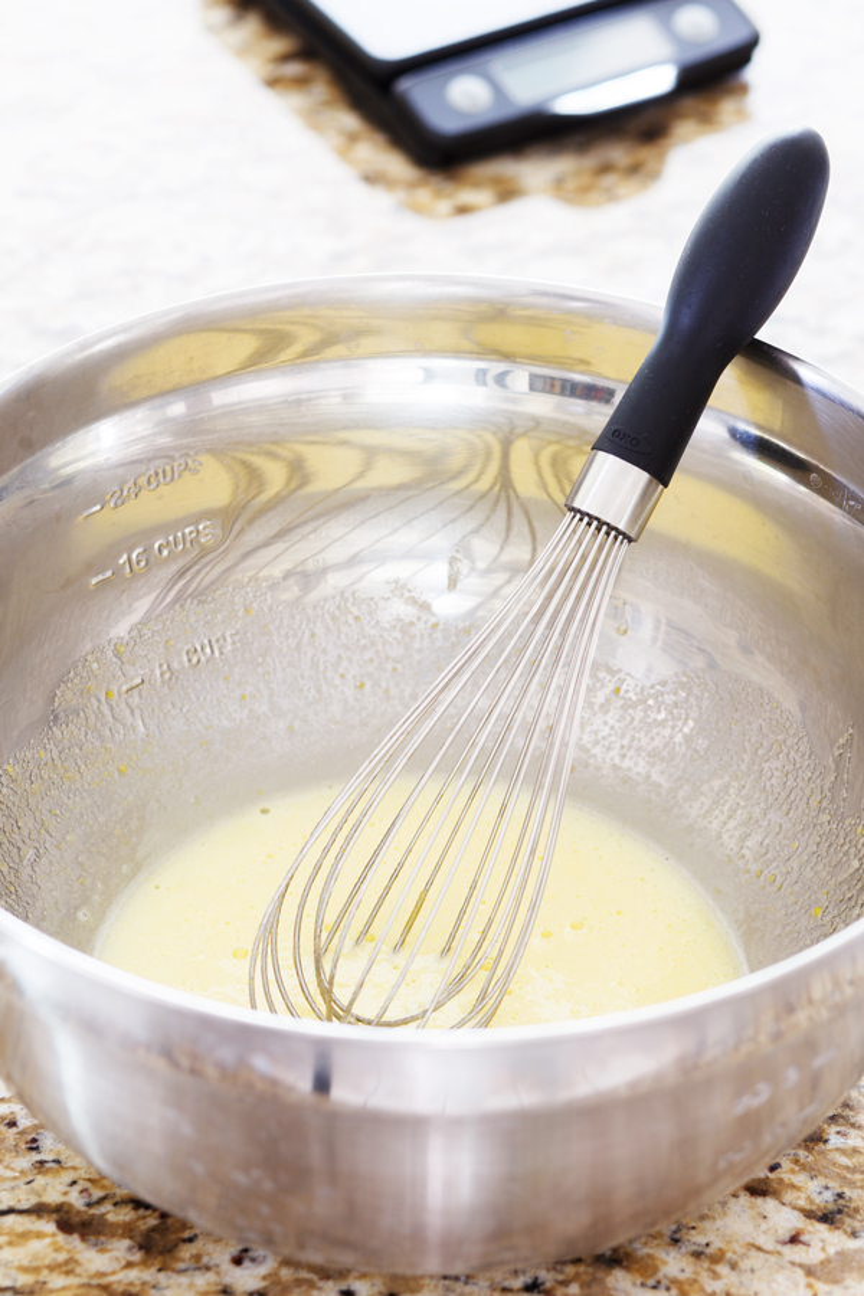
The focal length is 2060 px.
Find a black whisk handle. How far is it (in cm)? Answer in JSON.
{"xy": [720, 297], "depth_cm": 51.7}
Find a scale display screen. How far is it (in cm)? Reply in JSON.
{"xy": [582, 59], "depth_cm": 78.7}
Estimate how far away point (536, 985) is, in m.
0.539
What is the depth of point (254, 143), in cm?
80.2
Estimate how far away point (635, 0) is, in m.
0.807
